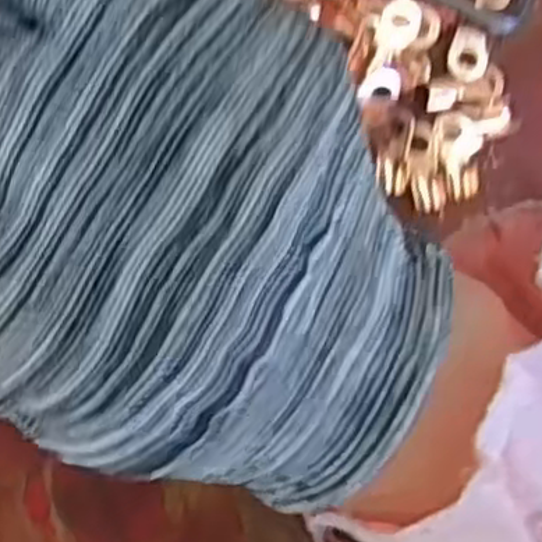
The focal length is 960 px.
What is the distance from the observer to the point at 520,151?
0.945 ft

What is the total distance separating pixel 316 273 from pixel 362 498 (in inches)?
2.18

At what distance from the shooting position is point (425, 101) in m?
0.288

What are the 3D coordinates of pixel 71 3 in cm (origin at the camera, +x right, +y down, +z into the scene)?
(-2.7, -3.6, 12.7)

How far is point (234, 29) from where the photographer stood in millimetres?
138

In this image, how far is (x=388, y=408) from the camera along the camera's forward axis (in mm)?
171

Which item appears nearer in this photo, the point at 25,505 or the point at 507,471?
the point at 507,471

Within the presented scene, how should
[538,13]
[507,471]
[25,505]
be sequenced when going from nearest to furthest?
[507,471]
[25,505]
[538,13]

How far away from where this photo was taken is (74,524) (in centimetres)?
26.7

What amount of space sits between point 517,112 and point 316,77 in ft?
0.523

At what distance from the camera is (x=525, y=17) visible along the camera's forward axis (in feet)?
0.971

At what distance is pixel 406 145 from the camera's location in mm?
288

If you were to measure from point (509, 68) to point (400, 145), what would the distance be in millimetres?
41

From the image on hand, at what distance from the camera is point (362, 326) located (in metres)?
0.169

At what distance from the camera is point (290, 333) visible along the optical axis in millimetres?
153

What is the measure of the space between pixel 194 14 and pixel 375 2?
0.165m

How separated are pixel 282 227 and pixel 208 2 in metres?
0.034

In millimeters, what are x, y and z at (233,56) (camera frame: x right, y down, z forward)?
(-5, -31, 137)

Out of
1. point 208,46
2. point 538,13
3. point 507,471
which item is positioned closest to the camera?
point 208,46

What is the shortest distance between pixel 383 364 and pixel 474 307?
1.17 inches

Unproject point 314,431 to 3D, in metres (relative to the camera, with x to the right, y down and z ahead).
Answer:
(0.007, 0.028, 0.169)

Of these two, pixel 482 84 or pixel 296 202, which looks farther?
pixel 482 84

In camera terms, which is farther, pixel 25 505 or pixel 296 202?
pixel 25 505
